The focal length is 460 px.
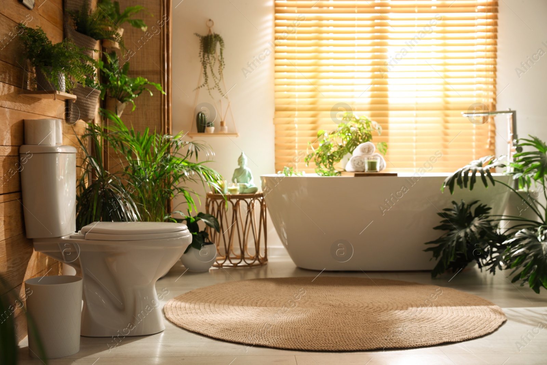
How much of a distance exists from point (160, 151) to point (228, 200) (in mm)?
714

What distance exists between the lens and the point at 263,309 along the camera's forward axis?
2.36 m

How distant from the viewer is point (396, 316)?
2225mm

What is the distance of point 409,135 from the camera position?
3908 mm

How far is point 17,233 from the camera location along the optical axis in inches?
74.9

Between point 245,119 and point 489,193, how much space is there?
1956 mm

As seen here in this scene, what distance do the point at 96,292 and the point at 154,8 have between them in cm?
227

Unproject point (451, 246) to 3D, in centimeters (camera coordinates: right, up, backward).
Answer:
(112, -40, -287)

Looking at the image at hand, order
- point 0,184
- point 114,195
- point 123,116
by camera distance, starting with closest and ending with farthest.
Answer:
point 0,184 < point 114,195 < point 123,116

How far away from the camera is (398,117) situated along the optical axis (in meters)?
3.90

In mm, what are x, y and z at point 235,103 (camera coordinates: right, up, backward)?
(-317, 660, -3838)

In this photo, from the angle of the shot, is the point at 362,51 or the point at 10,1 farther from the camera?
the point at 362,51

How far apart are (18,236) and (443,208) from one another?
8.32 ft

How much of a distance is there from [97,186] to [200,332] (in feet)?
3.06

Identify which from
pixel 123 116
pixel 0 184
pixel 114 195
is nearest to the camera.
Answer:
pixel 0 184

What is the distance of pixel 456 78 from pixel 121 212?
3.00 m

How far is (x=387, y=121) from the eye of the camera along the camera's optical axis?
3.91 m

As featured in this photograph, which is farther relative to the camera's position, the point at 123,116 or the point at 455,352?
the point at 123,116

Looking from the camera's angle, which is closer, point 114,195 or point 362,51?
point 114,195

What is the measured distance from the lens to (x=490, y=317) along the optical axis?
2.20 metres

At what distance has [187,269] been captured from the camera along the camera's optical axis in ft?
10.7

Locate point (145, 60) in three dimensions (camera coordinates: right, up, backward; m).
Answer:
(-0.95, 0.90, -3.39)

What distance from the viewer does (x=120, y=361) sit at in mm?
1722
